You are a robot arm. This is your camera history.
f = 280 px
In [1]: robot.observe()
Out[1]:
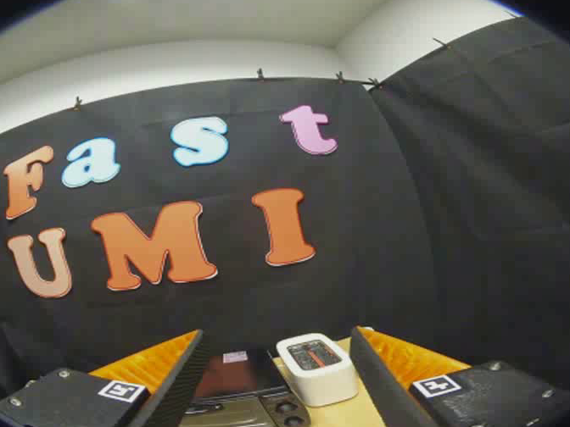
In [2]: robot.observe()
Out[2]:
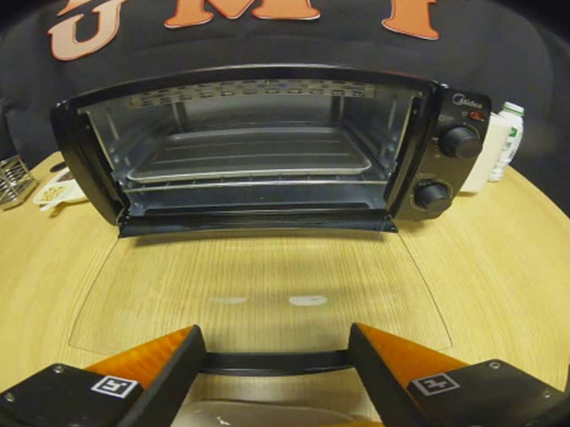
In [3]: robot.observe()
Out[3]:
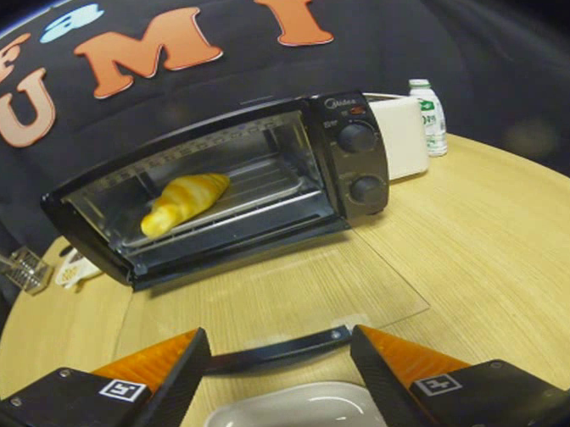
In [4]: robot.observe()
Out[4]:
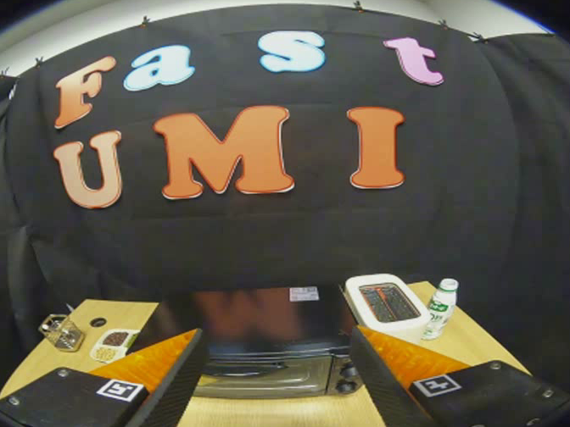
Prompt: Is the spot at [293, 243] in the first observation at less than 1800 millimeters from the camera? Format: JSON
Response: {"value": true}

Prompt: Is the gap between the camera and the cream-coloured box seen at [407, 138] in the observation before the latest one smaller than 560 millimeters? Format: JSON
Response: {"value": true}

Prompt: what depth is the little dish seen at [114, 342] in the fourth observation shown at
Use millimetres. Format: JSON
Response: {"value_mm": 559}

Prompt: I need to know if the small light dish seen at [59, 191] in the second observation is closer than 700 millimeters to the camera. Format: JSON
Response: {"value": true}

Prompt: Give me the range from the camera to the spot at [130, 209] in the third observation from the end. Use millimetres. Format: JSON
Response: {"value_mm": 278}

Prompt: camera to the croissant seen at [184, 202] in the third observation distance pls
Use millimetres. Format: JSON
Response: {"value_mm": 320}

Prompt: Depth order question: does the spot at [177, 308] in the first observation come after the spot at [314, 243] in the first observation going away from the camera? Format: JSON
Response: {"value": false}

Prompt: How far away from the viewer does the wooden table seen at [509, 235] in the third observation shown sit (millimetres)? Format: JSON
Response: {"value_mm": 259}

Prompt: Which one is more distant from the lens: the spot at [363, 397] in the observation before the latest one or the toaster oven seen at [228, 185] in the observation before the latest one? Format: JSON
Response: {"value": "toaster oven seen at [228, 185] in the observation before the latest one"}

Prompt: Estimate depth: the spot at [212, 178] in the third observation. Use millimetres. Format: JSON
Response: {"value_mm": 369}

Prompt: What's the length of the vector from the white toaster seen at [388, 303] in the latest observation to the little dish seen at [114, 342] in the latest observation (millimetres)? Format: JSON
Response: {"value_mm": 690}

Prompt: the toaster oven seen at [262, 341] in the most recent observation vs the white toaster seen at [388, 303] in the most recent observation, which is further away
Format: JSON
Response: {"value": "white toaster"}

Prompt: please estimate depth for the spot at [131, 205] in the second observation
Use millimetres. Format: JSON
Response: {"value_mm": 279}

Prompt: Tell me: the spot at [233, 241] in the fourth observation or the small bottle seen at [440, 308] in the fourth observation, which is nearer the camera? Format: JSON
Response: {"value": "small bottle seen at [440, 308] in the fourth observation"}

